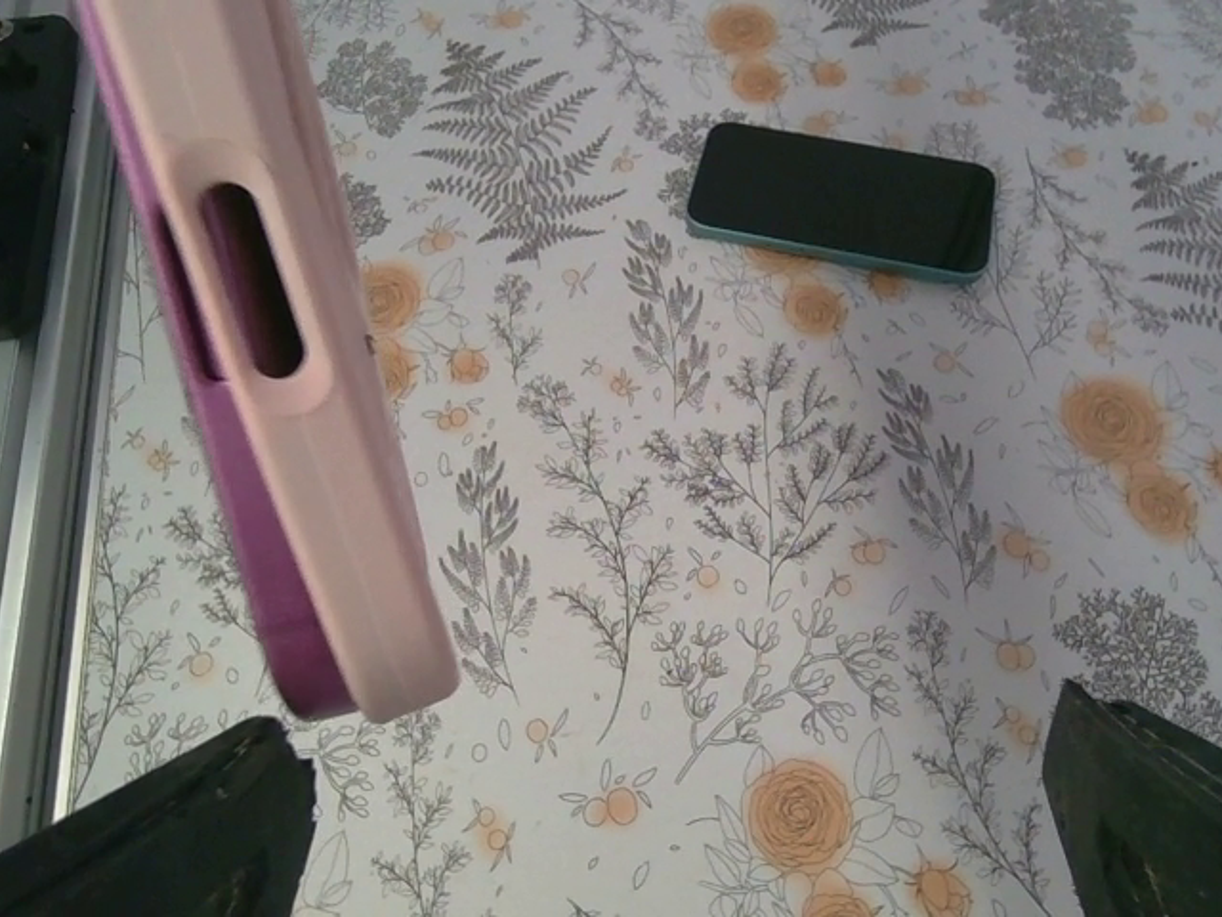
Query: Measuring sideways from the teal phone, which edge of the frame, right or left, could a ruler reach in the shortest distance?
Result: right
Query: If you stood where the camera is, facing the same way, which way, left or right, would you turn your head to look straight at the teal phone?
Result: right
